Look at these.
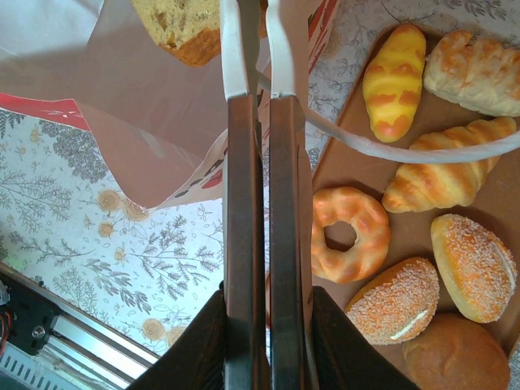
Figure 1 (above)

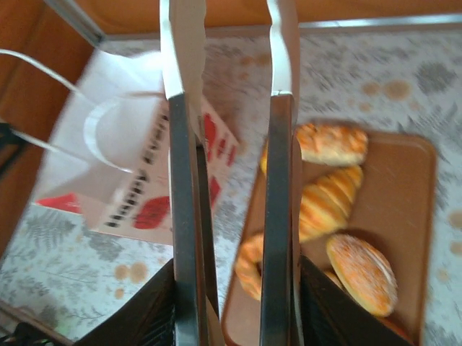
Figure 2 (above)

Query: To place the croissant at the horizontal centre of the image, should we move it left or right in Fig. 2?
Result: Left.
